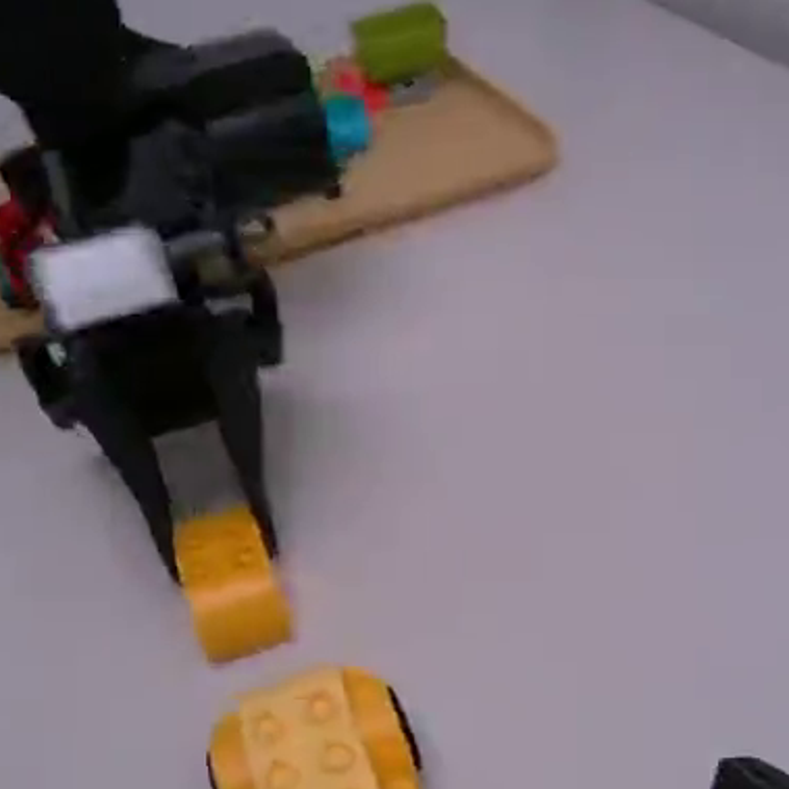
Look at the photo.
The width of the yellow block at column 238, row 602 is 3.2 centimeters.
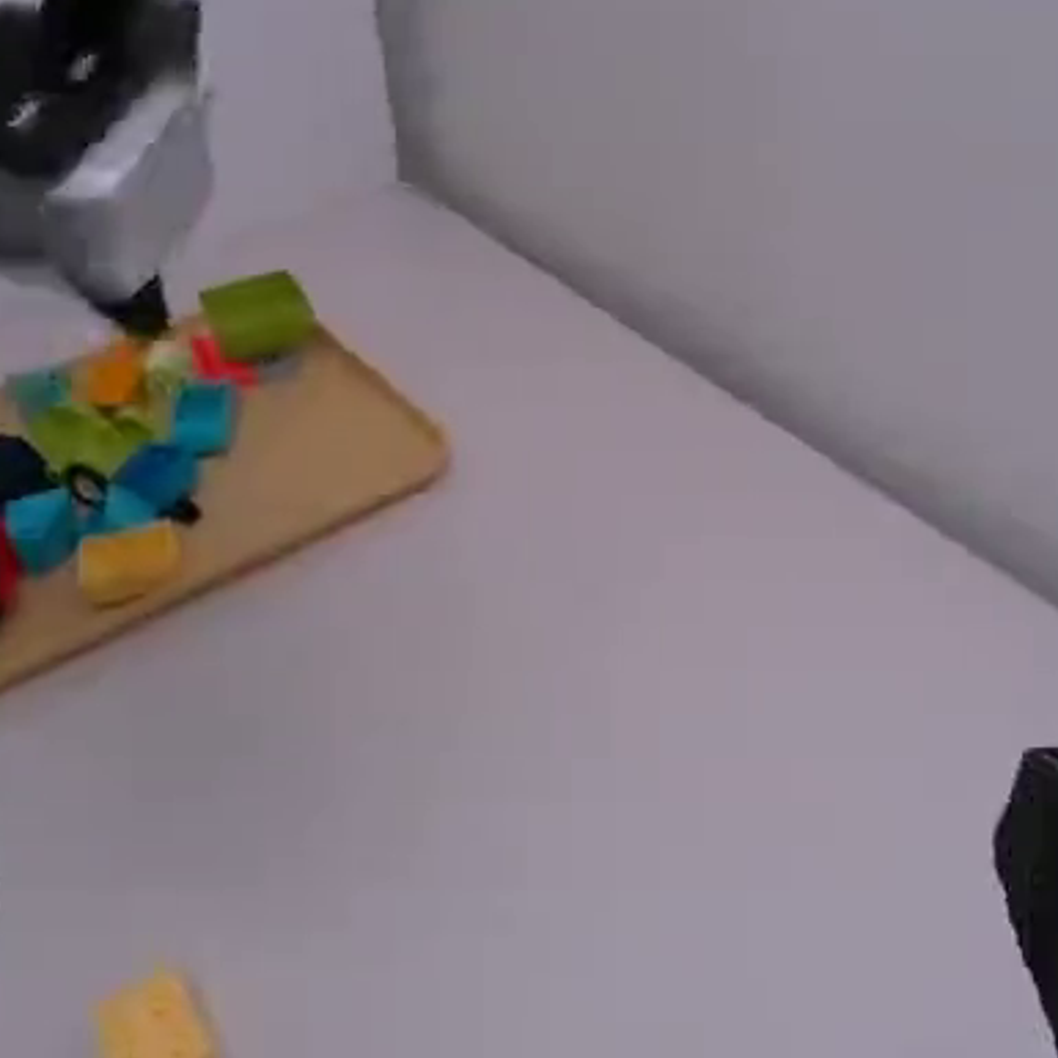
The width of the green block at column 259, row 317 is 7.0 centimeters.
